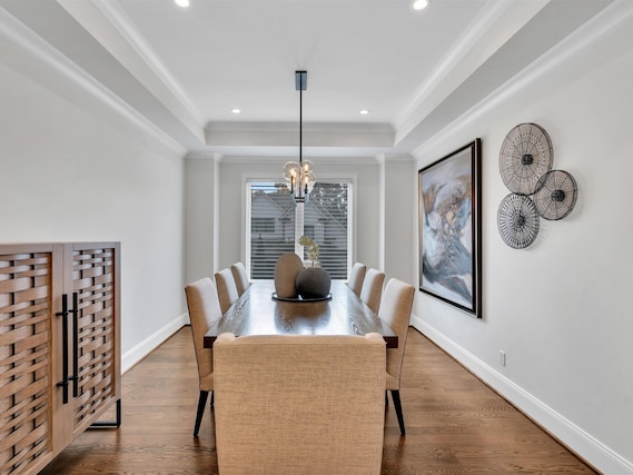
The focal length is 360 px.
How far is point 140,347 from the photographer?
3624 millimetres

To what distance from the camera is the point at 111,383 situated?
7.46 feet

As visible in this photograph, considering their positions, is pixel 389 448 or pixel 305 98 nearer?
pixel 389 448

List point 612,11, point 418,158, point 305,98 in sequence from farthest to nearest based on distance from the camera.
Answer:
point 418,158 > point 305,98 > point 612,11

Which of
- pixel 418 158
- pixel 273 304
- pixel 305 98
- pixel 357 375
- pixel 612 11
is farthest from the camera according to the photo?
pixel 418 158

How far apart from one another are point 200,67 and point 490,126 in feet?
8.21

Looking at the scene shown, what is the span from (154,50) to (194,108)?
4.10ft

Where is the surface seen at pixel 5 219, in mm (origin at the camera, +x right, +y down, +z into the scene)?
(-1731, -99, 1962)

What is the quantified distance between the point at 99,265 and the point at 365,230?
12.9 feet

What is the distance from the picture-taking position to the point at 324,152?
4964 mm

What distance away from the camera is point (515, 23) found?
208cm

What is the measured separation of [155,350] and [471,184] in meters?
3.66

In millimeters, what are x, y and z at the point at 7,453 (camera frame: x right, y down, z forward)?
(-1246, 869, 1423)

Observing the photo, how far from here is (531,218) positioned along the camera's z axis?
8.57 feet

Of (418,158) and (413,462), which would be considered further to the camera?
(418,158)

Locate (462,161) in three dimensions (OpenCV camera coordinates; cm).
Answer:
(143, -75, 365)

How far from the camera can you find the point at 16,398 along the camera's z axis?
1479mm

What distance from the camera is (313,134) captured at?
4.60 meters

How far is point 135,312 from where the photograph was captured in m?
3.54

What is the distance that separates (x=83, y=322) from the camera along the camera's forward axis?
6.43 feet

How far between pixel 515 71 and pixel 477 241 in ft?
4.64

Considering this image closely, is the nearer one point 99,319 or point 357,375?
point 357,375

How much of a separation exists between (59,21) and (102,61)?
45 cm
